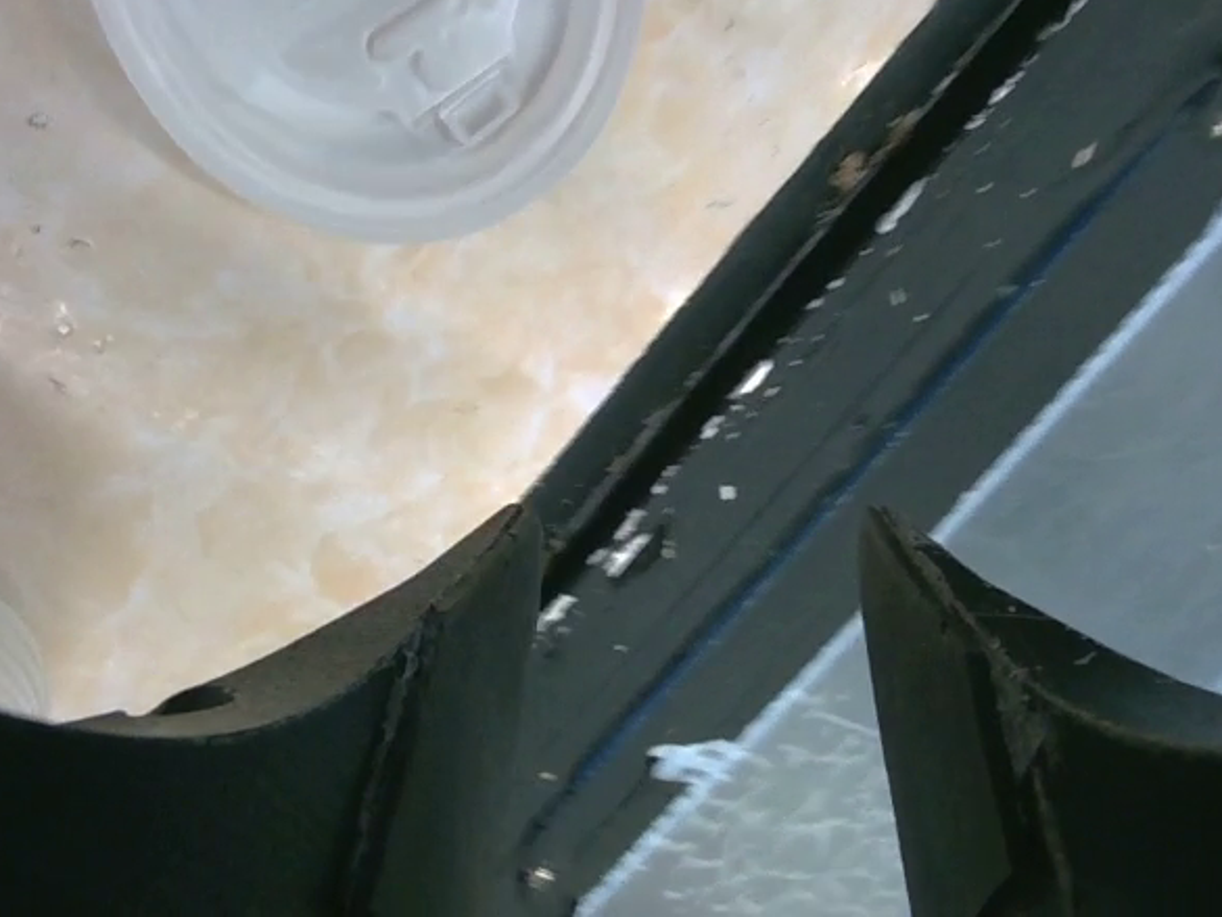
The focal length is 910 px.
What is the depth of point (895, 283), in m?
0.266
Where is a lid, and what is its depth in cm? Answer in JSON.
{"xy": [379, 59], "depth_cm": 17.5}
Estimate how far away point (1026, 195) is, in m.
0.270
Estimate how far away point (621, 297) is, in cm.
22.9
